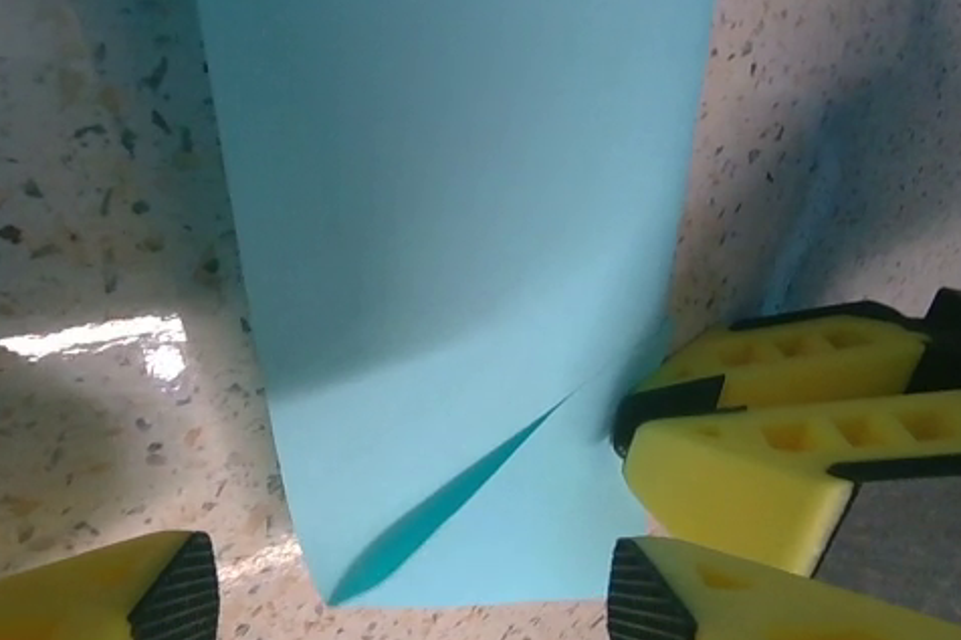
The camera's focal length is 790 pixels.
> For alignment with the paper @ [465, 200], what lateral step should the arm take?
0.007m to the right.
> How far away along the pointing direction is the paper from the gripper fingertips?
0.040m.
> Q: Based on the wrist camera image, which vertical direction must the end effector shift to point directly at the paper?
Up.
